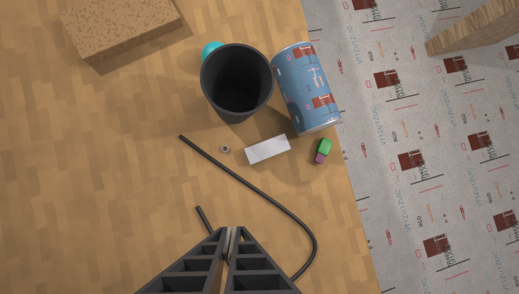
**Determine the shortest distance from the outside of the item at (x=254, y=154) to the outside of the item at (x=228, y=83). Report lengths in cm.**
3.8

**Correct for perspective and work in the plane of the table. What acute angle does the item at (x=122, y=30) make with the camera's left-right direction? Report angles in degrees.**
30

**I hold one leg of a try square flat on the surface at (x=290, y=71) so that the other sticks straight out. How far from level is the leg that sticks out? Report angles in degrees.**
49

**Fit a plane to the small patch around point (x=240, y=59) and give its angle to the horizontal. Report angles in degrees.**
83

